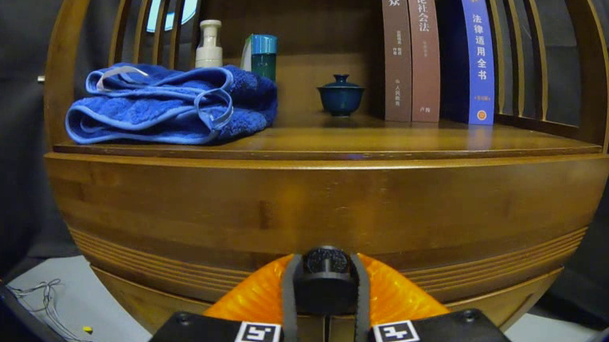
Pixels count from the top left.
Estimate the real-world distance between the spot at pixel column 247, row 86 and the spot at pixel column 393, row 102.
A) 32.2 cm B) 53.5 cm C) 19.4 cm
C
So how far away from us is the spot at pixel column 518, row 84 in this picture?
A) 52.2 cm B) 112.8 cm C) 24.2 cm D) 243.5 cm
C
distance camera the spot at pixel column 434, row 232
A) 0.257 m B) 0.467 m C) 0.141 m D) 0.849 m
C
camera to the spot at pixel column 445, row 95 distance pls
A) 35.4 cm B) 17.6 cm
A
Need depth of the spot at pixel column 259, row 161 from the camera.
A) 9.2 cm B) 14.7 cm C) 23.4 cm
B
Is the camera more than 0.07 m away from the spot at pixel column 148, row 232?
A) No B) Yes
B
